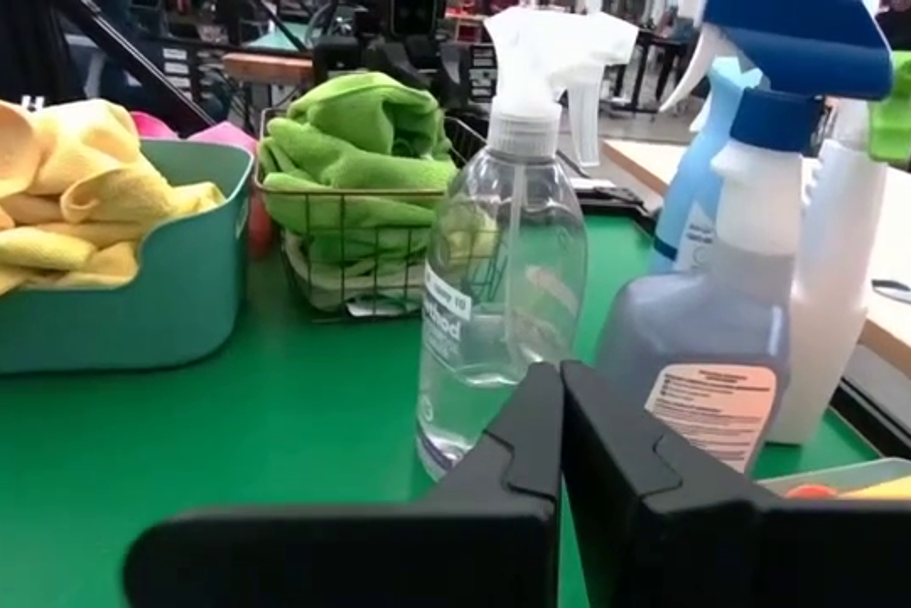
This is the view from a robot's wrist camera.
Would a ruler show the green towel near [356, 141] as wider than 20 cm?
(A) Yes (B) No
B

quick check: the yellow towel near [68, 196] or the green towel near [356, 141] closer to cam?
(A) the green towel (B) the yellow towel
B

how far away is the green towel near [356, 141] from the yellow towel near [68, 196]
(A) 18 cm (B) 33 cm
A

